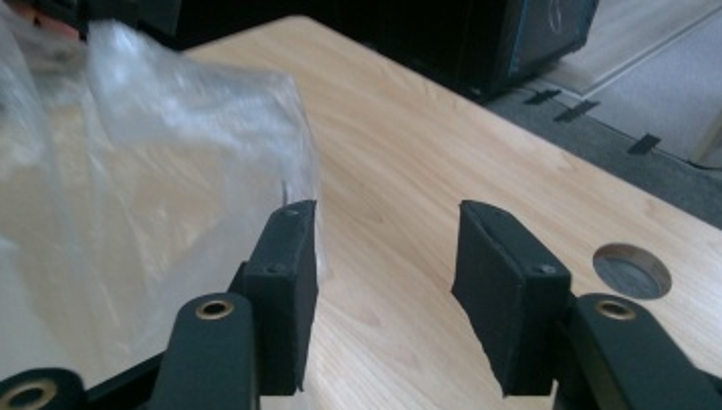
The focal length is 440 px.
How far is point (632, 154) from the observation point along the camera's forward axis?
1408mm

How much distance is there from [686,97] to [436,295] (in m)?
1.818

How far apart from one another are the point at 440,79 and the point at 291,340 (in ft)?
5.149

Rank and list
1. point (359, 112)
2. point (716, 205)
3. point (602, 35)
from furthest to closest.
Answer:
1. point (602, 35)
2. point (716, 205)
3. point (359, 112)

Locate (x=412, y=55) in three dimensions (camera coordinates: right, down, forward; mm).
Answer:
(179, -523, 1544)

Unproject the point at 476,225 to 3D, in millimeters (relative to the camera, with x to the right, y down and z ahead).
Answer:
(23, 4, 87)

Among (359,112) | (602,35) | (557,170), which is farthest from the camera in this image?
(602,35)

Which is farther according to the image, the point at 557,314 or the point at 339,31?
the point at 339,31

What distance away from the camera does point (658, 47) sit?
1.917 m

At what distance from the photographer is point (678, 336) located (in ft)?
0.892

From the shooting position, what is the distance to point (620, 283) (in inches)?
11.87

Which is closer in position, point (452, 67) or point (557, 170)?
point (557, 170)

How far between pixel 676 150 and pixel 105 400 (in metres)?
1.722

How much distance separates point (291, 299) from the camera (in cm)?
7.0

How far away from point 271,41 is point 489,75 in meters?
1.058

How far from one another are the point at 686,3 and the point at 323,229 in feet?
9.024

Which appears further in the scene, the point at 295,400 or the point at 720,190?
the point at 720,190

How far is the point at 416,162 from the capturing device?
39.9cm

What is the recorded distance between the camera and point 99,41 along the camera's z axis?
0.575ft

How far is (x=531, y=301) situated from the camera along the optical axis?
0.070m

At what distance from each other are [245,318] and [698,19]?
2.758m

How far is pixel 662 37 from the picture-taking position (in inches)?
78.31

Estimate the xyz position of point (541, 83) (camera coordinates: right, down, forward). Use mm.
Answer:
(705, -473, 1730)
